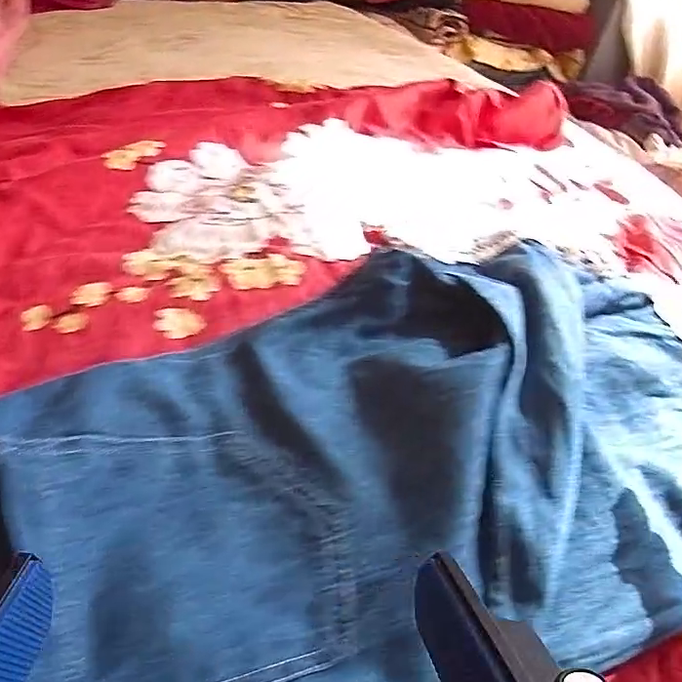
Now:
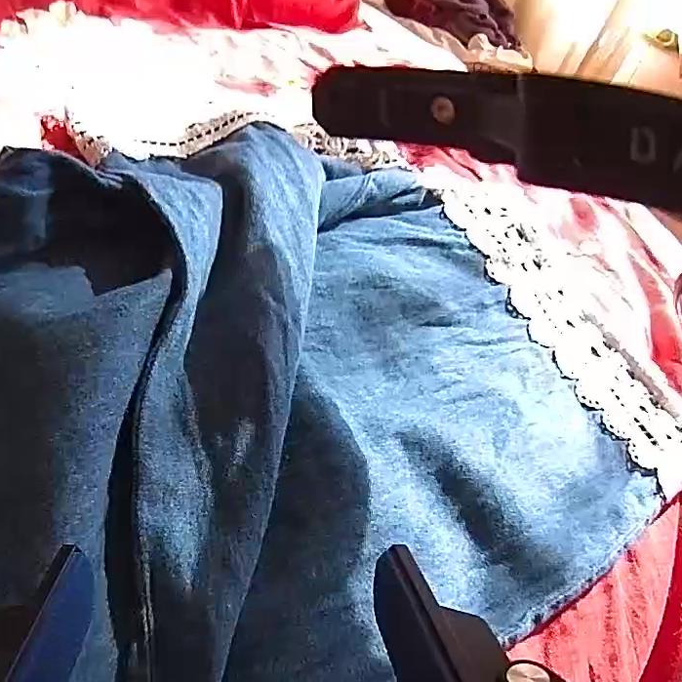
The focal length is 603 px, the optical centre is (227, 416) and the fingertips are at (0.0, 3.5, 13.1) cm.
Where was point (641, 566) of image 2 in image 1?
out of view
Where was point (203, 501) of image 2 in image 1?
[536, 494]
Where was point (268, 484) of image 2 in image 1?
[573, 489]
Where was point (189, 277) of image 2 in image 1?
[516, 350]
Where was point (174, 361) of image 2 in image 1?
[513, 405]
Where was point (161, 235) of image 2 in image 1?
[490, 321]
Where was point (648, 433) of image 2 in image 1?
out of view
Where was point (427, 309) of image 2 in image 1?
[651, 384]
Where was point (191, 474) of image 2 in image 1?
[528, 477]
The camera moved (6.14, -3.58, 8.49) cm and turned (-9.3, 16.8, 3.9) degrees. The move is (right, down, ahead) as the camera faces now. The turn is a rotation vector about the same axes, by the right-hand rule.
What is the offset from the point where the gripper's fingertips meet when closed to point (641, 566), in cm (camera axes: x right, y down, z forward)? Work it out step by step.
Match in image 1: out of view, so can't triangulate
Depth by eye ≈ 20.6 cm
Right of the camera ≈ 17.6 cm
Down from the camera ≈ 6.4 cm
From the fingertips = (right, down, depth) - fingertips = (17.6, 6.4, 20.6) - (0.0, 3.5, 13.1) = (17.6, 2.9, 7.5) cm
Between the fingers? no
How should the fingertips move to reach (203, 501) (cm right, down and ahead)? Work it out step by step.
Match in image 1: (536, 494)
Lens distortion: too large to triangulate
Depth by eye ≈ 16.2 cm
Right of the camera = (x - centre x) × depth / focal length = (203 - 227) × 16.2 / 603 = -0.6 cm
Down from the camera = (y - centre y) × depth / focal length = (501 - 416) × 16.2 / 603 = 2.3 cm
From the fingertips = (right, down, depth) - fingertips = (-0.6, 2.3, 16.2) - (0.0, 3.5, 13.1) = (-0.6, -1.2, 3.1) cm
Between the fingers? no
